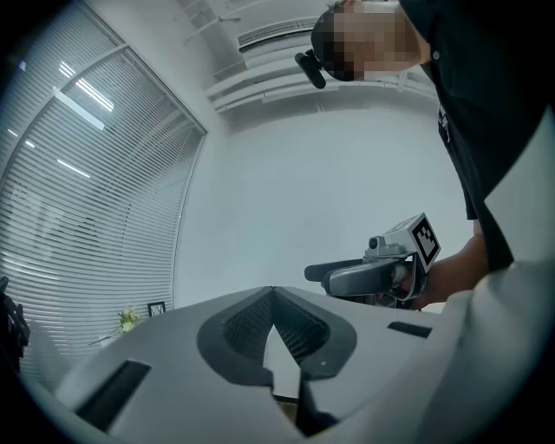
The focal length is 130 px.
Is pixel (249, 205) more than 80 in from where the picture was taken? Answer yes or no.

no

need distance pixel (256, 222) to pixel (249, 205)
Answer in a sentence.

The distance is about 6.3 in.

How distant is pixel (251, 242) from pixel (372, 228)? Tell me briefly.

Approximately 34.1 in.

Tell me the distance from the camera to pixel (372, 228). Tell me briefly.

Close to 30.3 in.

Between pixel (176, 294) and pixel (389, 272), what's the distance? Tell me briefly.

Straight line: 43.9 in.

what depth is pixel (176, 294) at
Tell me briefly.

About 28.0 in from the camera.

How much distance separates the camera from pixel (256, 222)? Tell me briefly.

Around 39.0 in.

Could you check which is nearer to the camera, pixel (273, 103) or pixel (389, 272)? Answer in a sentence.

Pixel (389, 272) is the nearer one.

